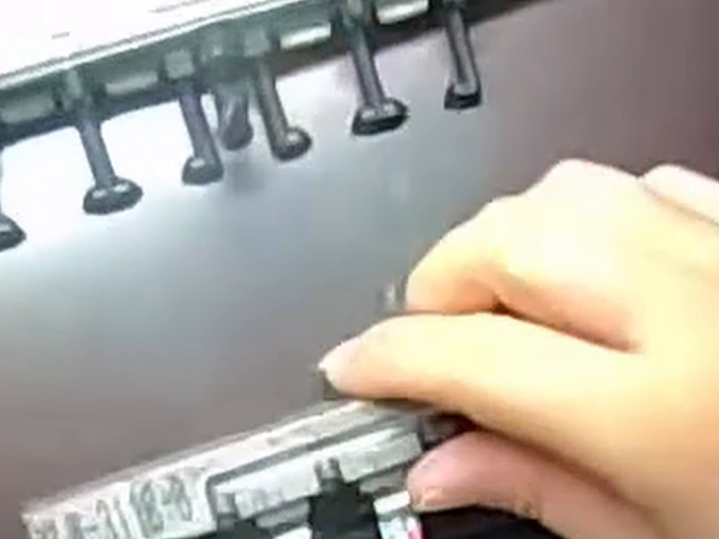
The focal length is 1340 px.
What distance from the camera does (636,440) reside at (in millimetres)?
235

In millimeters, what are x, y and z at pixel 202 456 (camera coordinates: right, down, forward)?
(-31, 37, 265)

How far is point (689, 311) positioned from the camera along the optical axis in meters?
0.24

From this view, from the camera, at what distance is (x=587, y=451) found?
239 millimetres

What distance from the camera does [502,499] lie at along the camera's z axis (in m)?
0.26

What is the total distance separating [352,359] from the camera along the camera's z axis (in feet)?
0.89

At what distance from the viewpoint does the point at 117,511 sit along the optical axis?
0.856 feet

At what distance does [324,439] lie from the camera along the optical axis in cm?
26.7

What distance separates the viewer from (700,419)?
0.23m

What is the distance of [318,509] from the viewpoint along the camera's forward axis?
0.27 meters
